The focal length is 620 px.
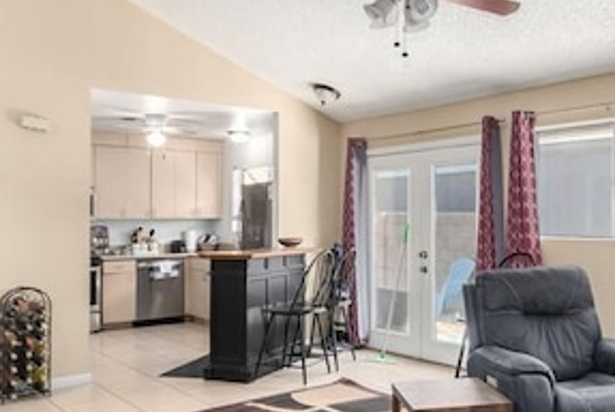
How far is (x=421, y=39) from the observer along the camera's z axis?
464cm

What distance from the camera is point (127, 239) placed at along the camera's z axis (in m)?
8.81

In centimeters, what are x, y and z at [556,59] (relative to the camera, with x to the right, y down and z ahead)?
(185, -109, 437)

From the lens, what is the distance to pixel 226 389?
528cm

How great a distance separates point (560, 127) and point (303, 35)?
2220mm

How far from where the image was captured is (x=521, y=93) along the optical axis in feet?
16.6

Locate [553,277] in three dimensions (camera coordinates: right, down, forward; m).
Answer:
(1.57, 0.46, 3.73)

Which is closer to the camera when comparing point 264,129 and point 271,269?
point 271,269

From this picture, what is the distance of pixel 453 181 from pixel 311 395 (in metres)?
2.33

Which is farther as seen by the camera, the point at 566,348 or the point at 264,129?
the point at 264,129

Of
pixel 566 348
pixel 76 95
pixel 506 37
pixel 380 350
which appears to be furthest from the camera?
pixel 380 350

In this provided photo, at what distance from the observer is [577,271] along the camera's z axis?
3.79 m

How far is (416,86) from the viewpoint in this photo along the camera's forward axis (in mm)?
5581

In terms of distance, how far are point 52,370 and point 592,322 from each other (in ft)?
13.7

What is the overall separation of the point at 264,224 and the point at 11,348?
2905 mm

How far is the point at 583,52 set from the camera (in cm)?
417

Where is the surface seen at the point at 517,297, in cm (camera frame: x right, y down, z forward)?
(130, 56, 365)

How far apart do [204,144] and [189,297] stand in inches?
80.7

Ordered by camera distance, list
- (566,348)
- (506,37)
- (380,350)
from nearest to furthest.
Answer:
1. (566,348)
2. (506,37)
3. (380,350)

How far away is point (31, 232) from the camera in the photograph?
538 cm

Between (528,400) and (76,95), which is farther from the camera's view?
(76,95)

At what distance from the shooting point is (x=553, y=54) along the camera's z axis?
431cm

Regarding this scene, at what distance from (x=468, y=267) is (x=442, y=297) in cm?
45
